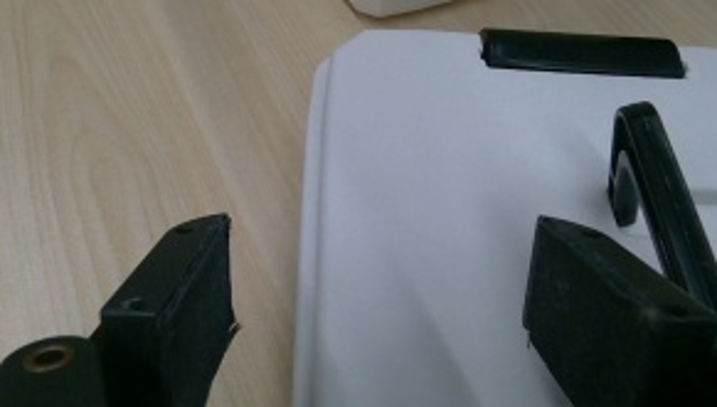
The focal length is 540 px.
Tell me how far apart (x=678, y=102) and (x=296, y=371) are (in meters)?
0.148

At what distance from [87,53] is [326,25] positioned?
0.093 meters

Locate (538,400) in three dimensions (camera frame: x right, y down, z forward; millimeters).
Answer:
(42, 46, 126)

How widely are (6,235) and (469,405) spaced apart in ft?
0.467

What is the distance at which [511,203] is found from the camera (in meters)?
0.152

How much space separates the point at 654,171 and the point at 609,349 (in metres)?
0.054

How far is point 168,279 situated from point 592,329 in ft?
0.206

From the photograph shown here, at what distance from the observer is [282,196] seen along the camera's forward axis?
0.577ft

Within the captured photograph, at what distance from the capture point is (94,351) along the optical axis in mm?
64

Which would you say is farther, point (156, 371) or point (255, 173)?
point (255, 173)

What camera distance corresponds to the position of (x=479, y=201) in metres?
0.151

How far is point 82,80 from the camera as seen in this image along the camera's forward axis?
0.624 ft

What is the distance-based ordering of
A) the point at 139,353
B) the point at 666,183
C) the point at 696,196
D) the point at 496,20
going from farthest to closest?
the point at 496,20
the point at 696,196
the point at 666,183
the point at 139,353

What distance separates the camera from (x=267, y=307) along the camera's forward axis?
0.157 m

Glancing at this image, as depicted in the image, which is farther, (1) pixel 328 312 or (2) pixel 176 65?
(2) pixel 176 65

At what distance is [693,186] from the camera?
16.3 cm

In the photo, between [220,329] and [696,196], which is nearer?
[220,329]

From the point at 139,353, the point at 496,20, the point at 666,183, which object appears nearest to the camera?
the point at 139,353

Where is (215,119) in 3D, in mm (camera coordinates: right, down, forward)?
(-51, -30, 188)

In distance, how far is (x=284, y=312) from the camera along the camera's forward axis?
6.16 inches

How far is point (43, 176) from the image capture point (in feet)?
0.553

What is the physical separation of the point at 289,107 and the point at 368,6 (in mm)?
53

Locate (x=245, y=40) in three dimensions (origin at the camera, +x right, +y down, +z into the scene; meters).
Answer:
(-0.045, -0.064, 0.209)
